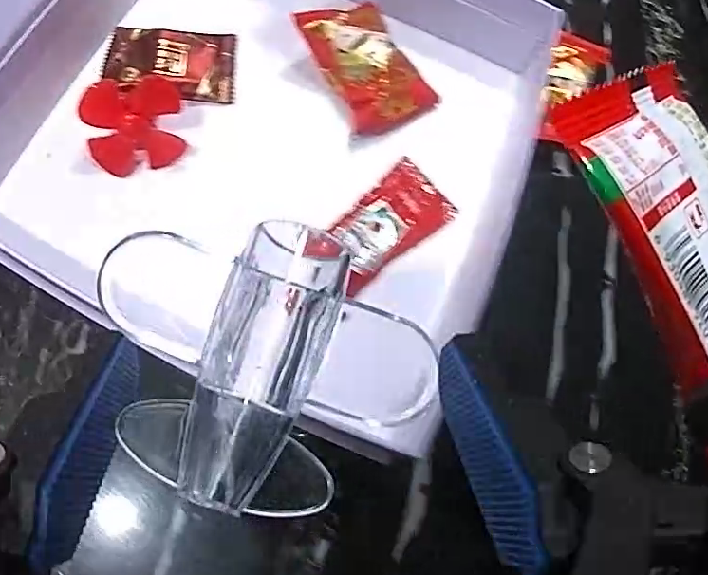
Distance of pixel [181, 528] from the lens?
(A) 226 millimetres (B) 153 millimetres

(A)

How much more remote from the camera is pixel [605, 223] than pixel [548, 460]?
(A) 210 millimetres (B) 102 millimetres (C) 432 millimetres (D) 889 millimetres

(A)

How far does the camera sit from pixel [87, 17]?
(A) 496 millimetres (B) 246 millimetres

(B)

